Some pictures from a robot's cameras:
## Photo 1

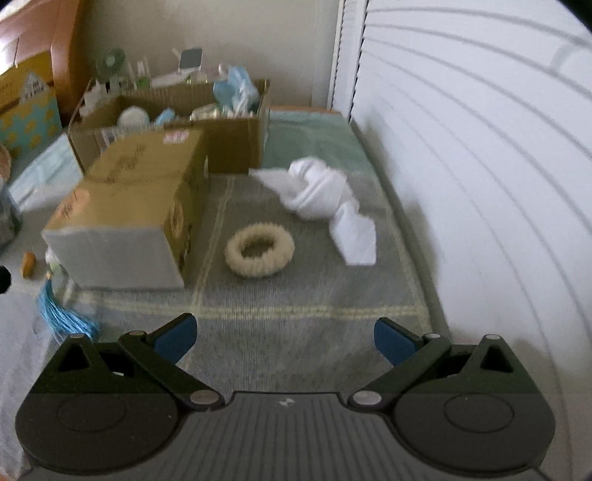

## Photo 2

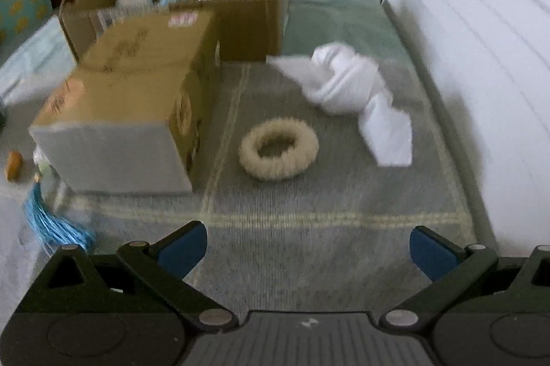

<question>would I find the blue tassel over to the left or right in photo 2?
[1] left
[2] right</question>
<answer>1</answer>
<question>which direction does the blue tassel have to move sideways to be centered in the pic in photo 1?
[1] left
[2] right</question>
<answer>2</answer>
